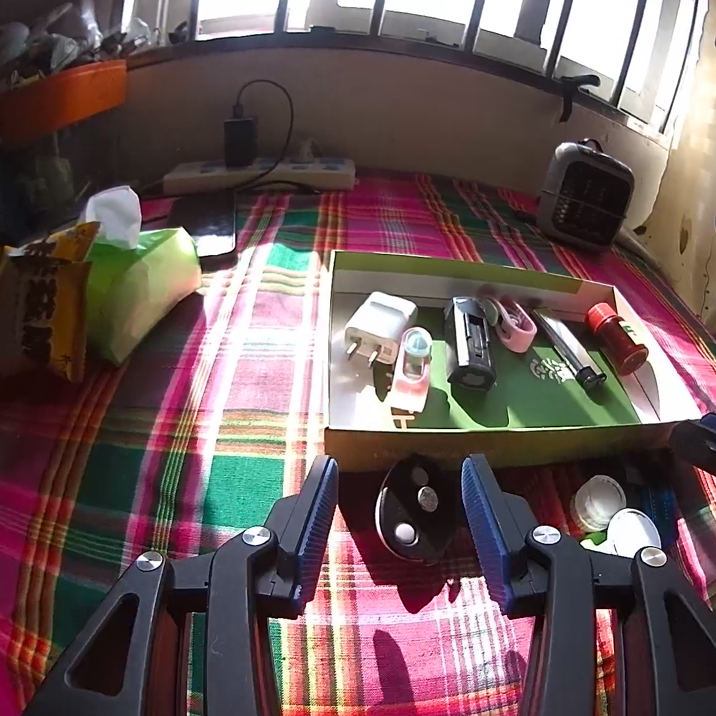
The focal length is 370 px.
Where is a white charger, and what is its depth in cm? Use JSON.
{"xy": [373, 330], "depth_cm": 20.7}
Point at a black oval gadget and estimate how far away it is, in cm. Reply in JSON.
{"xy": [416, 506], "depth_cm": 14.3}
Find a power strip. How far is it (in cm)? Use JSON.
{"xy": [320, 173], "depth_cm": 40.0}
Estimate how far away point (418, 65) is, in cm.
39.7
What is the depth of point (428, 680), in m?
0.11
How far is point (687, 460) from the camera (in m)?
0.13
